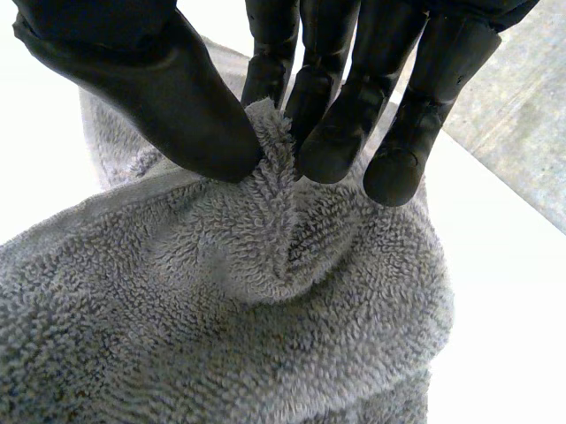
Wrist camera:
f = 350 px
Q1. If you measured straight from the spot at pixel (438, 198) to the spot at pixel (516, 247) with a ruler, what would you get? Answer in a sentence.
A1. Measured in 3D, the distance from the spot at pixel (438, 198) to the spot at pixel (516, 247) is 12.2 centimetres.

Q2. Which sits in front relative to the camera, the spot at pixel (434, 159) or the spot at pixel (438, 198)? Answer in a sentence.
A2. For the spot at pixel (434, 159) versus the spot at pixel (438, 198), closer to the camera is the spot at pixel (438, 198).

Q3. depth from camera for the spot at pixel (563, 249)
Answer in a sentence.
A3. The camera's distance to the spot at pixel (563, 249) comes out to 51.8 centimetres.

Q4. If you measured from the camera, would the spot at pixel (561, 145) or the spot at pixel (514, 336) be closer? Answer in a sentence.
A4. In this photo, of the spot at pixel (561, 145) and the spot at pixel (514, 336), the one closer to the camera is the spot at pixel (514, 336).

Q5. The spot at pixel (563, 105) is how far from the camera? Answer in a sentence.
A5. The depth at the spot at pixel (563, 105) is 55.2 centimetres.

